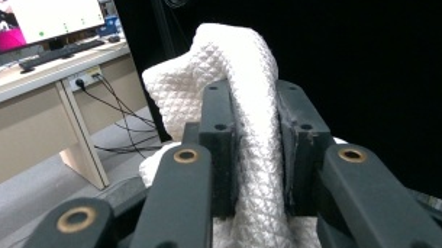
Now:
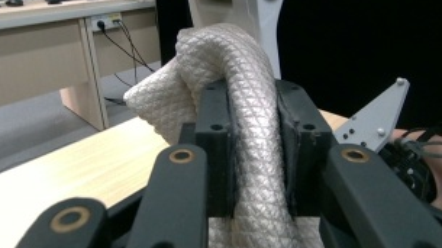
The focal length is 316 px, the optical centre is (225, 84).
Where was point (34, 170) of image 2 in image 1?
out of view
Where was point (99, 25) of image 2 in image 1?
[78, 83]
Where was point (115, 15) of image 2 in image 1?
[93, 69]
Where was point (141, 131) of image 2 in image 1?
out of view
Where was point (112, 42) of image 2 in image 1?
[94, 98]
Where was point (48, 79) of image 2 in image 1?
[34, 150]
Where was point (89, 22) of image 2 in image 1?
[66, 83]
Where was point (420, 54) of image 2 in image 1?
[423, 72]
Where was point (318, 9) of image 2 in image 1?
[299, 35]
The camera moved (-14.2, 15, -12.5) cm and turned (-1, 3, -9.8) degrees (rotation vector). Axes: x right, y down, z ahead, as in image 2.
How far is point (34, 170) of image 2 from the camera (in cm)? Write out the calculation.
Same point in image 1: out of view, so can't triangulate
Depth ≈ 48.2 cm
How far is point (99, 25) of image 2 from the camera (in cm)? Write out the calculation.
Same point in image 1: (78, 83)
Lens distortion: small
Without the rotation = (78, 83) rotated by (1, -3, 9.8) degrees = (60, 50)
Shift in x = 60 − 99 = -39 px
Pixels from centre = 60 − 225 = -165 px
Depth = (focal length × move right − pixels from centre × move ahead) / shift = (316 × (-14.2) − (-165) × (-12.5)) / (-39) = (-4487.2 − 2062.5) / (-39) = -6549.7 / (-39) = 167.9 cm
